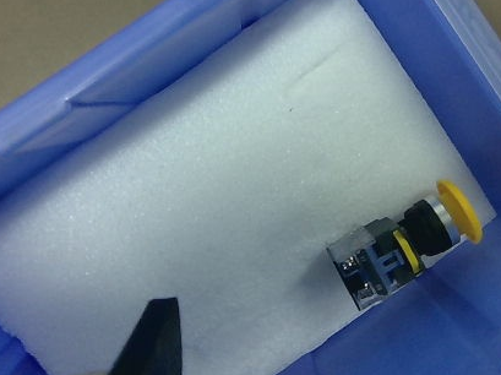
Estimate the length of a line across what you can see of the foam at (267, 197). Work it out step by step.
True size ≈ 25.3 cm
Opposite edges: (37, 359), (418, 93)
Size in pixels = √((418 − 37)² + (359 − 93)²) = 465 px
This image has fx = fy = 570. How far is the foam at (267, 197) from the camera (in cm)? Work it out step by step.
Depth = focal length × true size ÷ size in pixels = 570 × 25.3 ÷ 465 = 31.0 cm
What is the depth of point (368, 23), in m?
0.33
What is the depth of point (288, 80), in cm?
32.0
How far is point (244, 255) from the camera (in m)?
0.32
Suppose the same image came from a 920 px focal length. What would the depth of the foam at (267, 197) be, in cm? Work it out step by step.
Depth = focal length × true size ÷ size in pixels = 920 × 25.3 ÷ 465 = 50.1 cm
